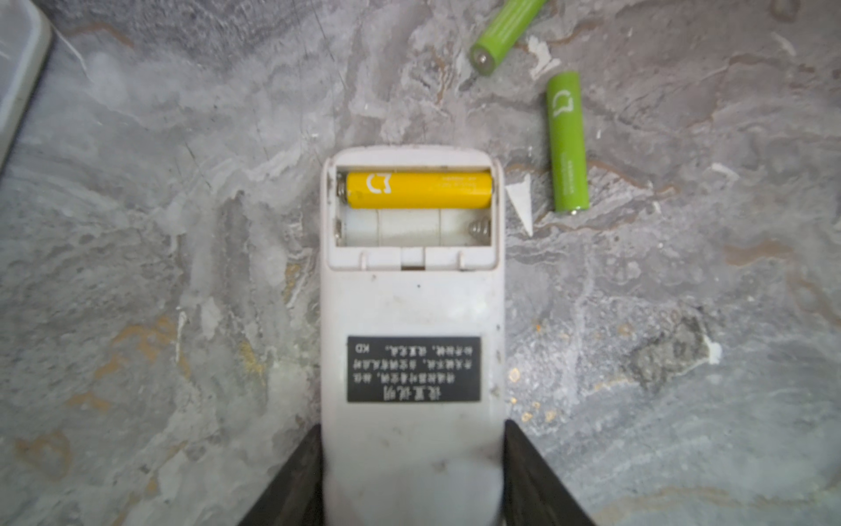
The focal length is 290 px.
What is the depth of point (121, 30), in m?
0.091
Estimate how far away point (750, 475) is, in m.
0.116
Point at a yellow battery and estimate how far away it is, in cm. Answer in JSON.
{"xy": [372, 189], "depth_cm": 8.5}
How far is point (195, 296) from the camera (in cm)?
9.4
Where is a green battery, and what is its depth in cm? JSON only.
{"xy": [562, 88], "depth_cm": 9.7}
